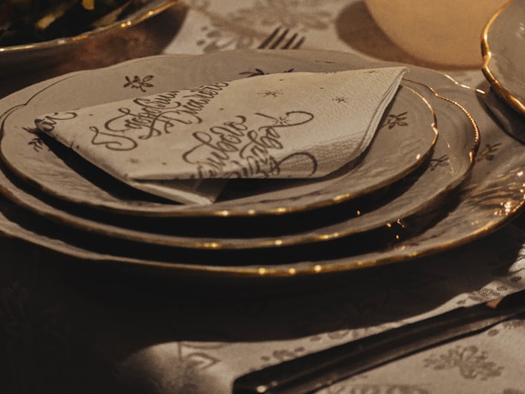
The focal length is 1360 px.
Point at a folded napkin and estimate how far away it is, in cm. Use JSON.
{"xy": [232, 130], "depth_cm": 55.9}
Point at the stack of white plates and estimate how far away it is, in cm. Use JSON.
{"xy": [252, 220], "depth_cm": 53.8}
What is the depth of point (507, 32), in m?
0.681
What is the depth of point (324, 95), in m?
0.586
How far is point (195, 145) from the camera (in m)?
0.547
